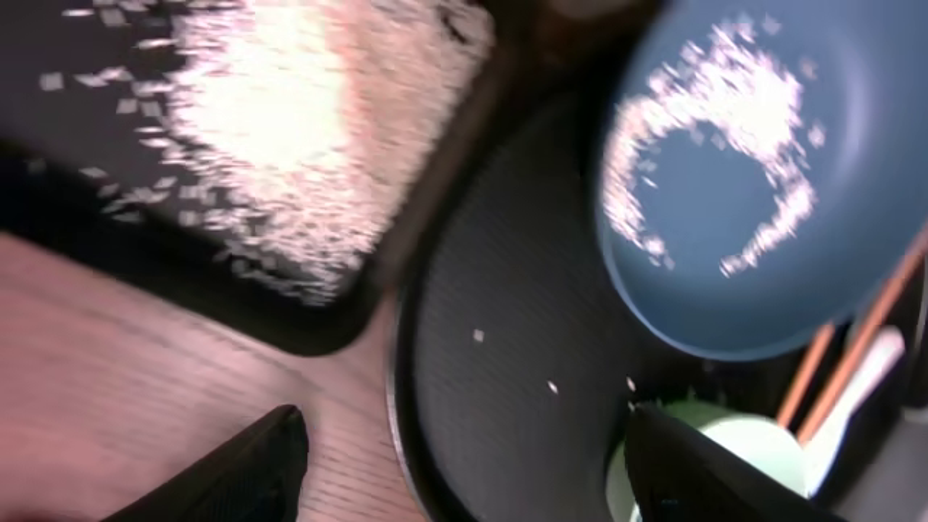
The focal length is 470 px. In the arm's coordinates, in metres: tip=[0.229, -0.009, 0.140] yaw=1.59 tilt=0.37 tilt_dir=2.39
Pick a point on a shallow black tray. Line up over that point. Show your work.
Shallow black tray: at (516, 324)
Where the gripper would land: (389, 278)
Error right in the image ≈ 0.069 m
Error up in the image ≈ -0.031 m
Image right, in the arm's axes = (cos(yaw), sin(yaw)) = (cos(1.59), sin(1.59)) = (-0.019, 1.000)
Image up, in the arm's axes = (-sin(yaw), cos(yaw)) = (-1.000, -0.019)
Move = error right × image right + error up × image up = 0.069 × (-0.019, 1.000) + (-0.031) × (-1.000, -0.019) = (0.030, 0.070) m
Target = tip + move = (0.229, -0.009) + (0.030, 0.070) = (0.259, 0.061) m
Distance to move = √(0.030² + 0.070²) = 0.076 m
Already lined up (within 0.02 m)? 0.076 ≥ 0.02, so no
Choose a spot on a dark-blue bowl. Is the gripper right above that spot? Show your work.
Dark-blue bowl: at (772, 100)
Where the gripper would land: (389, 278)
Error right in the image ≈ 0.204 m
Error up in the image ≈ 0.089 m
Image right, in the arm's axes = (cos(yaw), sin(yaw)) = (cos(1.59), sin(1.59)) = (-0.019, 1.000)
Image up, in the arm's axes = (-sin(yaw), cos(yaw)) = (-1.000, -0.019)
Move = error right × image right + error up × image up = 0.204 × (-0.019, 1.000) + 0.089 × (-1.000, -0.019) = (-0.093, 0.202) m
Target = tip + move = (0.229, -0.009) + (-0.093, 0.202) = (0.136, 0.193) m
Distance to move = √((-0.093)² + 0.202²) = 0.222 m
Lined up (within 0.02 m)? 0.222 ≥ 0.02, so no
